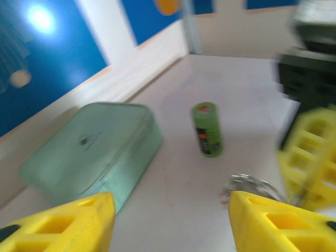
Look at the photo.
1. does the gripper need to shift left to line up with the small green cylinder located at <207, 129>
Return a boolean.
false
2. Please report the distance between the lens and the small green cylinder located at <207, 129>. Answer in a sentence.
In this image, the depth of the small green cylinder located at <207, 129> is roughly 37.7 centimeters.
